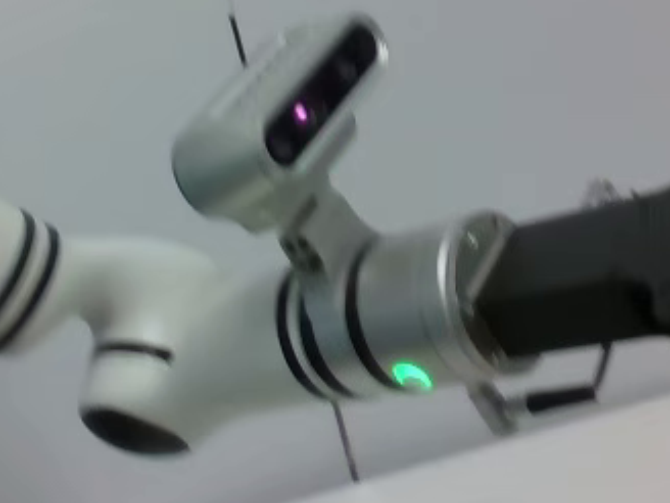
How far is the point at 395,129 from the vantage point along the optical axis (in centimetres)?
84.4

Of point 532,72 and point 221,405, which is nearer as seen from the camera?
point 221,405

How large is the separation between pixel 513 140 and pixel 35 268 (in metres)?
0.408

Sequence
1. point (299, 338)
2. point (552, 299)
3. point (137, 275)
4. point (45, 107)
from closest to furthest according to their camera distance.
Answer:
point (552, 299) → point (299, 338) → point (137, 275) → point (45, 107)

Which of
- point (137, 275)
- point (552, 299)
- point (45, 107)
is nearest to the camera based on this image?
point (552, 299)

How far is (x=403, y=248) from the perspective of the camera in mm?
487

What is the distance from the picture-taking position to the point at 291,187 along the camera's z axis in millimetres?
468

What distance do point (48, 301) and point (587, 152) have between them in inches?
17.28

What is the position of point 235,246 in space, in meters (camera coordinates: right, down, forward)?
(-0.067, -0.003, 0.841)

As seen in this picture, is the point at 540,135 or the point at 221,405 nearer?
the point at 221,405

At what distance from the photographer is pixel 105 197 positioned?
82.4 cm

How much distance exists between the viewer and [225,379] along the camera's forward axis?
0.548 m

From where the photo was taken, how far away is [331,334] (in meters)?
0.501

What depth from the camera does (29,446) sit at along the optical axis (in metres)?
0.816

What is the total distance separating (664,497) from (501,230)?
0.921ft

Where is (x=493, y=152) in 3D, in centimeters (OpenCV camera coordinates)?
(10.8, -6.8, 85.4)

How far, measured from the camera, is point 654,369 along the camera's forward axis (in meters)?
0.883

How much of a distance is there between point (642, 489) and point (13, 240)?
38.5cm

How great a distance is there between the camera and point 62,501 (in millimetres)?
822

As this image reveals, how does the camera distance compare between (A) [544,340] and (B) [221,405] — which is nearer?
(A) [544,340]

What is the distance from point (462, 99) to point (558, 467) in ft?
0.817

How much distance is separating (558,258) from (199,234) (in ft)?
1.372

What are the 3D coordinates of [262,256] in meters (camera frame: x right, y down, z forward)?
(-0.049, 0.004, 0.843)
